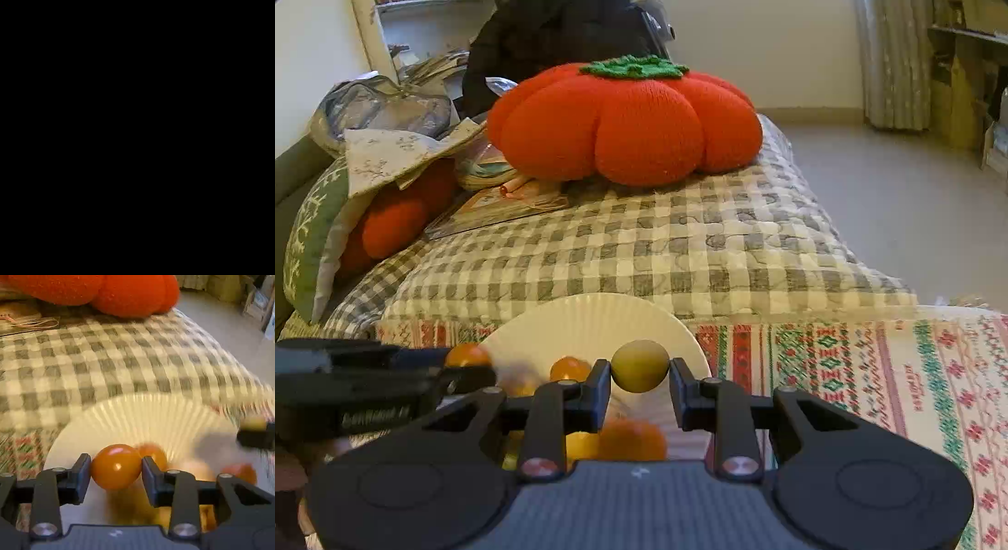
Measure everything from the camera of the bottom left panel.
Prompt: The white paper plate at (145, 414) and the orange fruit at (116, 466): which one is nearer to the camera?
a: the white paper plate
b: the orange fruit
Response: b

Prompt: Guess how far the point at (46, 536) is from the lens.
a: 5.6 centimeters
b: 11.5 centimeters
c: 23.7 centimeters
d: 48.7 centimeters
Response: a

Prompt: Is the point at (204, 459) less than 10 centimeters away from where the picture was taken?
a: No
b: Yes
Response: a

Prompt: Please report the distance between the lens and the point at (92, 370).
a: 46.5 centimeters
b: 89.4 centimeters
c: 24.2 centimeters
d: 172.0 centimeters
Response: c

